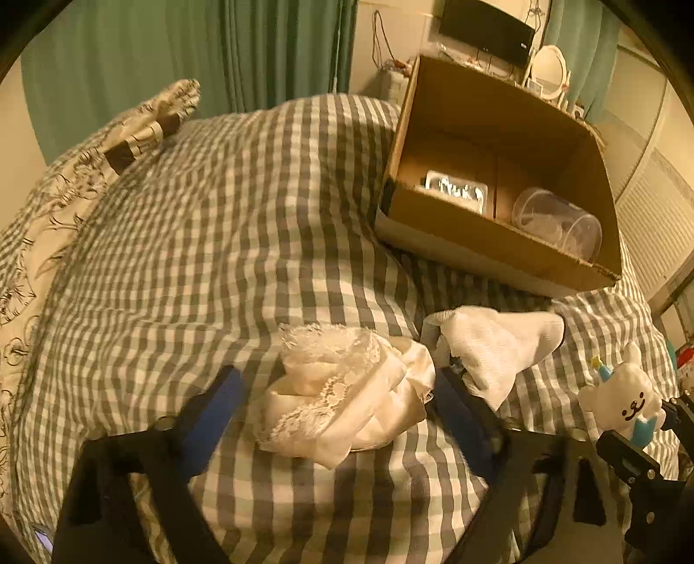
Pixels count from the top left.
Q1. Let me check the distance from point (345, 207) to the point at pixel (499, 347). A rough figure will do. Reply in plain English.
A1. In the real scene, point (345, 207) and the point at pixel (499, 347) are separated by 16 cm, point to point.

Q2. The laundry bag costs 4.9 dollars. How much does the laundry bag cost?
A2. The laundry bag costs 4.9 dollars.

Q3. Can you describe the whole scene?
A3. A bed with a checkered cover fills most of the view, and on it are a bunched satin cloth with lace, a white fabric item, a white plush toy and an open cardboard box holding a clear plastic container and a silvery packet. Dark gripper fingers reach in from the bottom edge. Green curtains, a dark screen and a round white mirror are in the background.

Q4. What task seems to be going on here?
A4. Probably picking up cloth items

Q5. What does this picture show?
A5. A robot gripper is held over a checkered bed cover with a lacy cream cloth, a white cloth item, a small plush toy and an open cardboard box on it.

